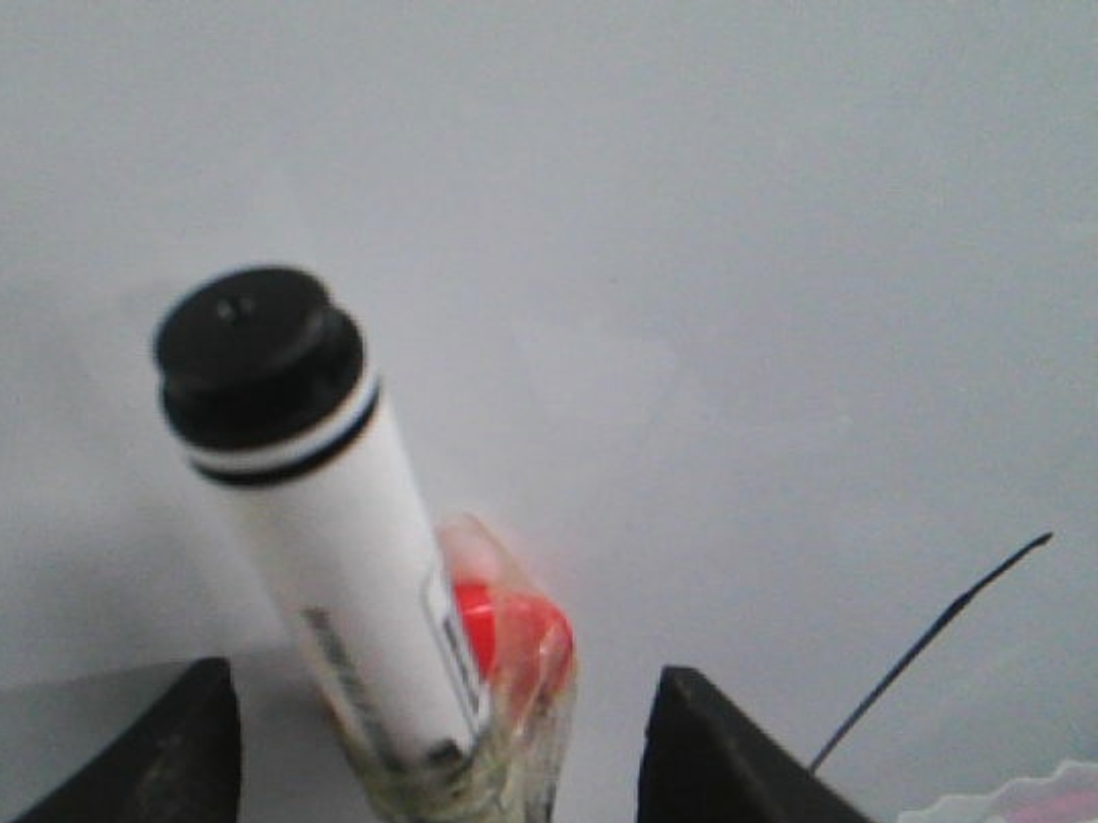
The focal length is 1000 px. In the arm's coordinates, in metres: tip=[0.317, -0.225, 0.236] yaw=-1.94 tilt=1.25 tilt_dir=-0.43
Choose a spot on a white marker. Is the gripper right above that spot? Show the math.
White marker: at (276, 406)
Where the gripper would land: (443, 733)
Offset right in the picture ≈ -0.024 m
Offset up in the picture ≈ -0.016 m (as if seen from straight overhead; perspective puts the point's pixel above the landing spot)
Picture right, in the arm's axes = (cos(yaw), sin(yaw)) = (cos(-1.94), sin(-1.94)) = (-0.361, -0.933)
Picture up, in the arm's axes = (-sin(yaw), cos(yaw)) = (0.933, -0.361)
Move = offset right × picture right + offset up × picture up = -0.024 × (-0.361, -0.933) + (-0.016) × (0.933, -0.361) = (-0.006, 0.028) m
Target = tip + move = (0.317, -0.225) + (-0.006, 0.028) = (0.311, -0.197) m
Length of the move = √((-0.006)² + 0.028²) = 0.029 m
Lined up (within 0.02 m)? 0.029 ≥ 0.02, so no
